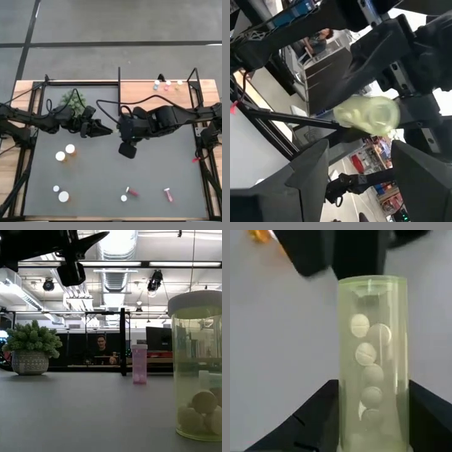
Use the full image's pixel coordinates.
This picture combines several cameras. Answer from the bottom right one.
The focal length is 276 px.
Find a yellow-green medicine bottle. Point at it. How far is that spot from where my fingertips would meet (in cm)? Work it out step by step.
Where the fingertips would meet: pixel (377, 394), depth ≈ 10.9 cm
Yellow-green medicine bottle: pixel (372, 358), depth ≈ 8.5 cm
Forward = object depth - fingertip depth = 8.5 - 10.9 = -2.4 cm
Right of the fingertips ≈ -0.4 cm
Down from the fingertips ≈ -1.5 cm
Total distance = √(forward² + right² + down²) = √((-2.4)² + (-0.4)² + (-1.5)²) = 2.9 cm
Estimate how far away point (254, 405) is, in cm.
37.2
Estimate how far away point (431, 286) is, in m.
0.409
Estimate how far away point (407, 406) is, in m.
0.091
